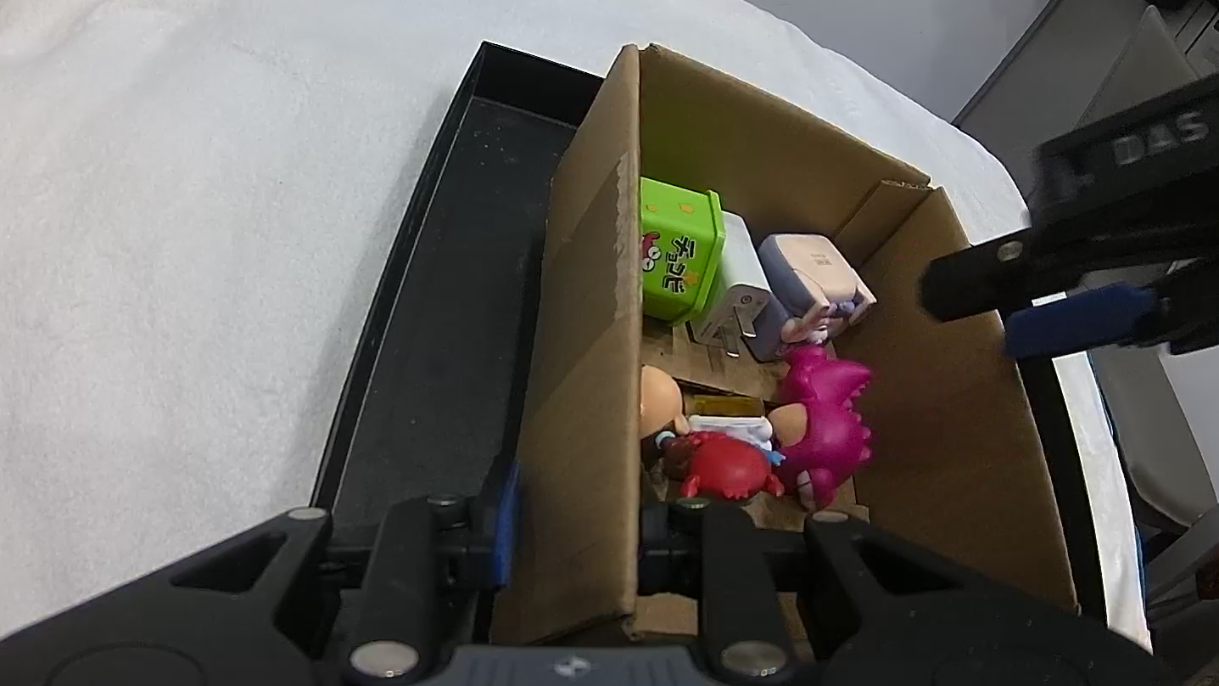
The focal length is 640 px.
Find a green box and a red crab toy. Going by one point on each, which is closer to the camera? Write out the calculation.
Green box: at (683, 222), depth ≈ 22.4 cm
Red crab toy: at (711, 463), depth ≈ 19.1 cm
Depths: 19.1 < 22.4
Closer to the camera: red crab toy
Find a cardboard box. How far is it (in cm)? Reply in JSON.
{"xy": [956, 478], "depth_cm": 19.5}
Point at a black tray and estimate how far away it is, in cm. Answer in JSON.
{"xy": [433, 398], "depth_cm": 21.6}
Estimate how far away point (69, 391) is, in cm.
17.1
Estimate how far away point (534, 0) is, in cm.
43.3
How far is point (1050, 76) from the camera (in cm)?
112.5
